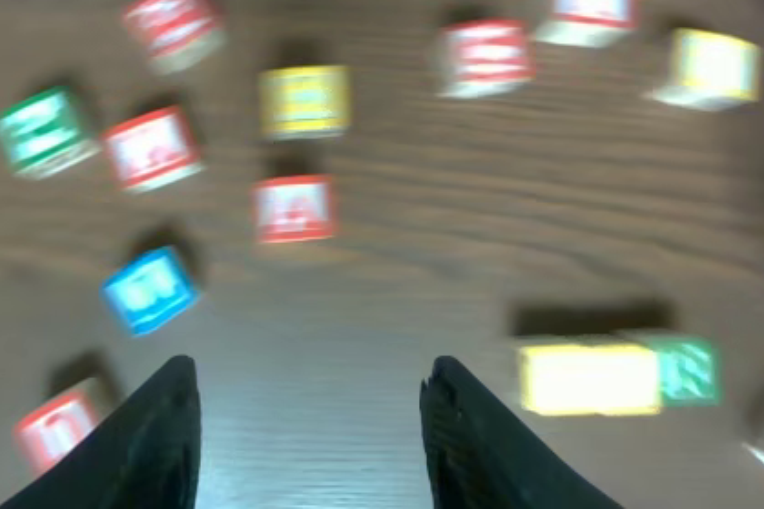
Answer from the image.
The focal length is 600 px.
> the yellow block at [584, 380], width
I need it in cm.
My estimate is 3.1 cm.
